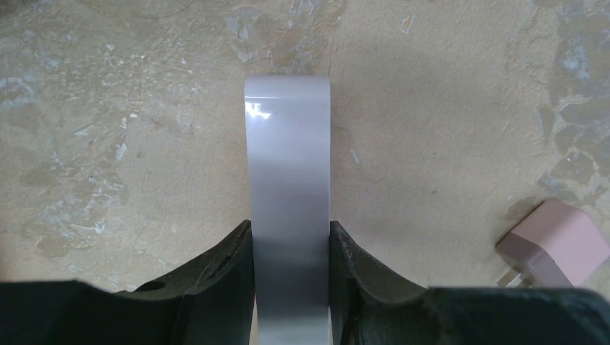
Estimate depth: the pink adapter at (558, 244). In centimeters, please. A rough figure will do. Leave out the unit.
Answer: 17
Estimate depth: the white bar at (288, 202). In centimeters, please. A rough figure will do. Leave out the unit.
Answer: 12
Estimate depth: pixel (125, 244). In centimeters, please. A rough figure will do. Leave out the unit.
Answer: 16
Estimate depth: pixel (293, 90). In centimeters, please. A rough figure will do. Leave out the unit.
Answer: 11
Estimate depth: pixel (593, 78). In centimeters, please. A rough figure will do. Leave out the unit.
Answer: 18
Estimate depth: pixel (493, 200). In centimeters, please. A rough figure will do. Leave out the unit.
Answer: 19
